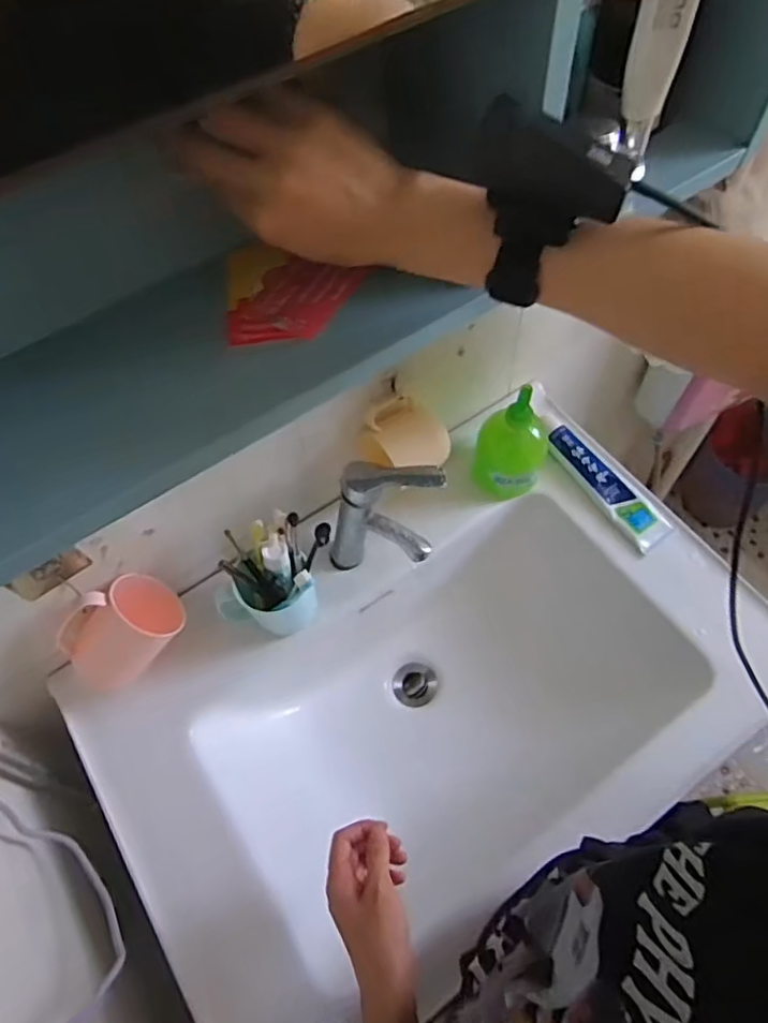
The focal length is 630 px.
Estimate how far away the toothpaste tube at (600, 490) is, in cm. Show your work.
Edges: (542, 416), (658, 542)
Physical size ≈ 21.5 cm
Size in the image = √((658 - 542)² + (542 - 416)²) = 171 px
Distance from the camera = focal length · physical size / size in the image = 630 · 21.5 / 171 = 79.2 cm
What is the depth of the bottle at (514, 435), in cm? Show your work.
Edges: (530, 384), (490, 497)
Physical size ≈ 14.1 cm
Size in the image = √((530 - 490)² + (497 - 384)²) = 120 px
Distance from the camera = focal length · physical size / size in the image = 630 · 14.1 / 120 = 74.0 cm
